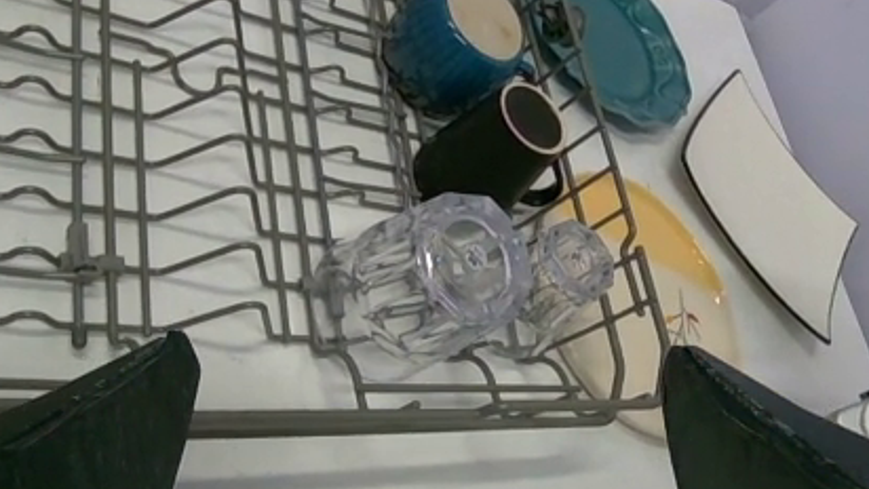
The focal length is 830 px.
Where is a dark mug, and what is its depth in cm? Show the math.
Position in the image: (496, 148)
Edges: (422, 145), (564, 145)
Size in pixels = 564 - 422 = 142 px
Real size ≈ 8.8 cm
Distance from the camera = focal length × real size / size in pixels = 830 × 8.8 / 142 = 51.4 cm
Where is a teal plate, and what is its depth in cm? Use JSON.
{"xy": [633, 60], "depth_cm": 75.3}
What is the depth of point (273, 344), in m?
0.414
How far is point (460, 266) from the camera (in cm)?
37.8
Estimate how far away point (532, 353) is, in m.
0.505
